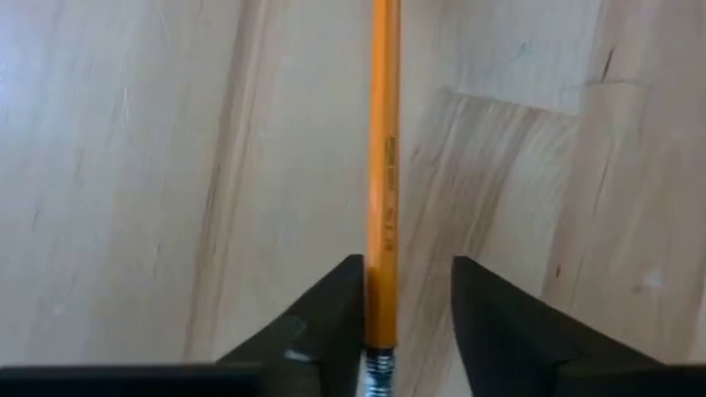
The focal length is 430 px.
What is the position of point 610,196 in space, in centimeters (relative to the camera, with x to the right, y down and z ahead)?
(7.7, -0.1, 12.5)

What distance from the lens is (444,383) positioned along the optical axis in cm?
13.2

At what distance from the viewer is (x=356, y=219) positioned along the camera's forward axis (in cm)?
13.5

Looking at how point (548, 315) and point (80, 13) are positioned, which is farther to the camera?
point (80, 13)

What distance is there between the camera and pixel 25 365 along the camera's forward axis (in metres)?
0.143

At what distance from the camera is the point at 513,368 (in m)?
0.068

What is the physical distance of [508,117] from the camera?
12.7 centimetres

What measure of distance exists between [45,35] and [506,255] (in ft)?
0.541

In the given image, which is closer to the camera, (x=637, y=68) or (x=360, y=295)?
(x=360, y=295)

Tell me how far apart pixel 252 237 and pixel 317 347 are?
0.267ft

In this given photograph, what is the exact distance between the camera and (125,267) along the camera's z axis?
5.60 inches

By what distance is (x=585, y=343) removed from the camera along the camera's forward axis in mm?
62

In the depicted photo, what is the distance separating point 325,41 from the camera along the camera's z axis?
13.7cm

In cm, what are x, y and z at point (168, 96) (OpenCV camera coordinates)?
(-6.0, -3.3, 14.1)

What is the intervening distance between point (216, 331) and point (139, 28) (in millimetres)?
101

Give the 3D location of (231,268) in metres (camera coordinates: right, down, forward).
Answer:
(-0.039, 0.022, 0.139)

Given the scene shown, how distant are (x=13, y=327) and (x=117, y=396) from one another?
14.6 cm

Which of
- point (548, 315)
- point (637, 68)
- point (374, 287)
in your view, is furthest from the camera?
point (637, 68)

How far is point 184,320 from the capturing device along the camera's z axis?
0.141 m

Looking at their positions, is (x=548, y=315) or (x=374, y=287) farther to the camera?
(x=374, y=287)

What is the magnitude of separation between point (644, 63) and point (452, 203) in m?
0.069

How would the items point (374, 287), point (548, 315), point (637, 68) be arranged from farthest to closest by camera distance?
point (637, 68), point (374, 287), point (548, 315)
